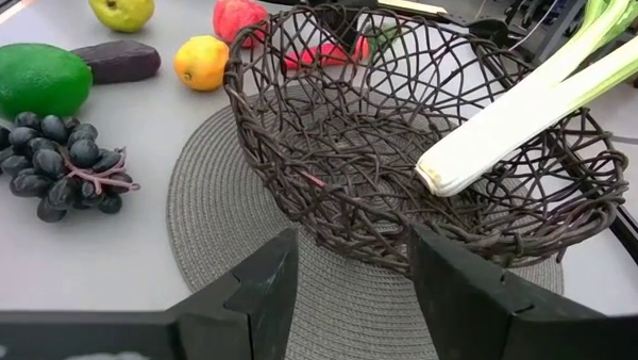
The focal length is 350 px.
(1) Which is the more faraway one, the spot at pixel [319, 264] or the spot at pixel [402, 4]?
(A) the spot at pixel [402, 4]
(B) the spot at pixel [319, 264]
Solution: A
(2) Estimate the distance between the camera and the spot at pixel [424, 287].
(A) 0.152 meters
(B) 0.249 meters
(C) 0.092 meters
Solution: C
(3) Estimate depth: the spot at pixel [564, 309].
(A) 0.027 meters
(B) 0.058 meters
(C) 0.123 meters
(D) 0.261 meters
Solution: B
(4) From where this photo was taken, how far away is the spot at pixel [131, 58]?
(A) 0.367 meters
(B) 0.217 meters
Solution: A
(5) Work out how far the spot at pixel [131, 58] is from the spot at pixel [564, 309].
(A) 1.293 meters
(B) 0.422 meters
(C) 0.739 meters
Solution: B
